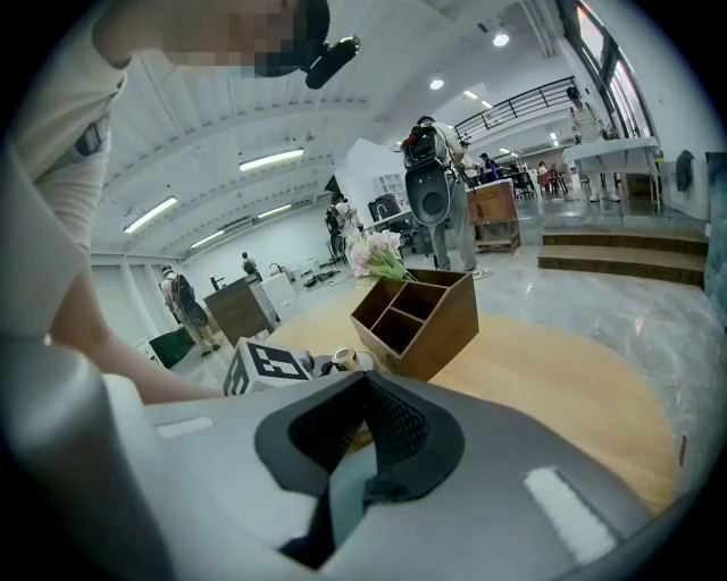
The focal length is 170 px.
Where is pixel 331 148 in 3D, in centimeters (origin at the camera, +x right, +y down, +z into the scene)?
(-77.4, -312.7, 316.2)

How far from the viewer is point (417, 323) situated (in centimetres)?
22.6

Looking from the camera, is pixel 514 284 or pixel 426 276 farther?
pixel 514 284

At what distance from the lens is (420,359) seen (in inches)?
8.16

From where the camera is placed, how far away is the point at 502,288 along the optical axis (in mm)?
1051

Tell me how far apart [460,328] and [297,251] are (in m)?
5.040

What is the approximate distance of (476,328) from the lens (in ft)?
0.830

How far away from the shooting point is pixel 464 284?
0.221 meters

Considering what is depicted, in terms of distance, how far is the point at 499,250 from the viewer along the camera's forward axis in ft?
5.246

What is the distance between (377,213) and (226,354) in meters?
3.702

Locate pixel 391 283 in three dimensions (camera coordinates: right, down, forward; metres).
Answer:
(0.054, -0.010, 0.360)

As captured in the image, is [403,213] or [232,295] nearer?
[232,295]

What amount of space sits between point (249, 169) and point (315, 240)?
2.525m

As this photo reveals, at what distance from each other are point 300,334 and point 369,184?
466.0 centimetres

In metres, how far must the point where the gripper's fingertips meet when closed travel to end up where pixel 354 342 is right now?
0.293

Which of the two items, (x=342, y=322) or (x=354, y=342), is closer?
(x=354, y=342)

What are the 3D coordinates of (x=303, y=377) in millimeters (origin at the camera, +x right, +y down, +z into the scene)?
(-60, 87, 150)

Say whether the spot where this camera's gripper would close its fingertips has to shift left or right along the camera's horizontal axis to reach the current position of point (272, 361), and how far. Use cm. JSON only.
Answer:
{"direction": "left", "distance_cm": 8.3}

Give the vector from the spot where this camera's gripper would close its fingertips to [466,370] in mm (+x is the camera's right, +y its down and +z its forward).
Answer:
(150, 65, 102)

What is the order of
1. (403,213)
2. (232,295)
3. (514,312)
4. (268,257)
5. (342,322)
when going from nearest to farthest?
(342,322), (514,312), (232,295), (403,213), (268,257)

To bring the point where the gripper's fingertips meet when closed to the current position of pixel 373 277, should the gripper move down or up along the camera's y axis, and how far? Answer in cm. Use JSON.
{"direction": "up", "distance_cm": 7.6}

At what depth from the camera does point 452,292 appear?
0.212 meters

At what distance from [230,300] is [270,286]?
156.7cm

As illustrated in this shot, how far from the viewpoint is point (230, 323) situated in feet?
4.444

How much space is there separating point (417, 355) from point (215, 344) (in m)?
3.426

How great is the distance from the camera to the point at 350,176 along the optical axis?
376.0 centimetres

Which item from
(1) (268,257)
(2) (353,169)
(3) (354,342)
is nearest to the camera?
(3) (354,342)
